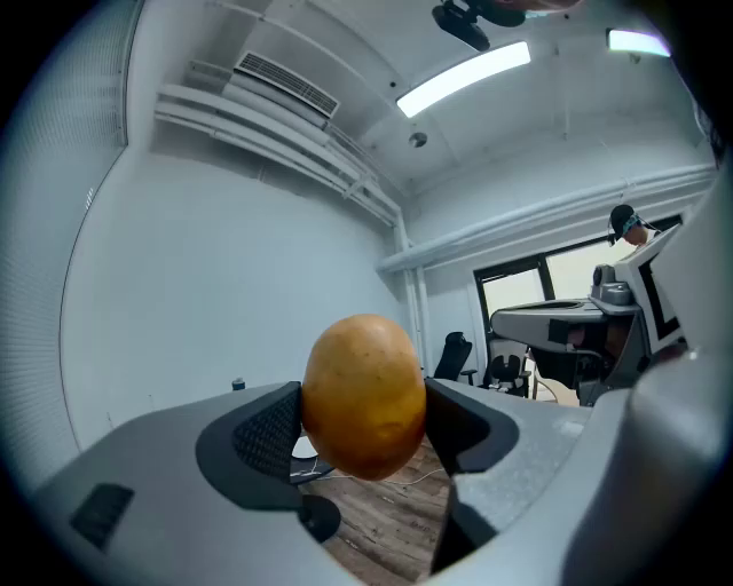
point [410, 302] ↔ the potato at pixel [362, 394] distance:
2342 mm
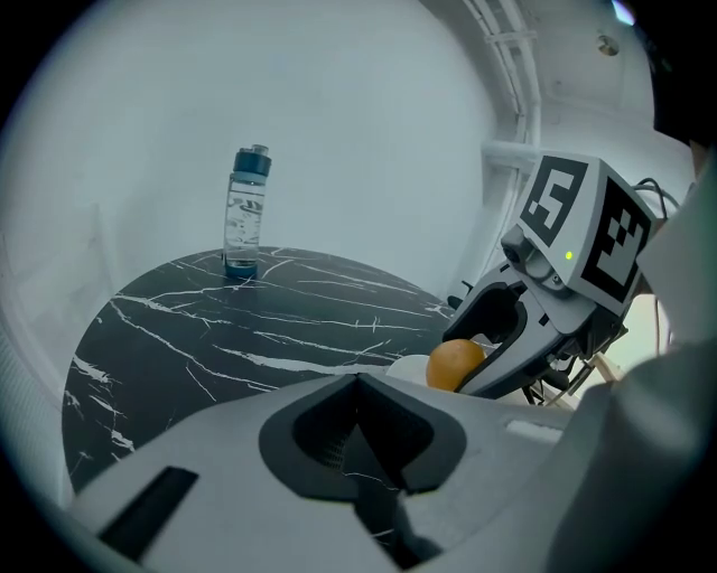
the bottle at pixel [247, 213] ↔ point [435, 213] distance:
1257 mm
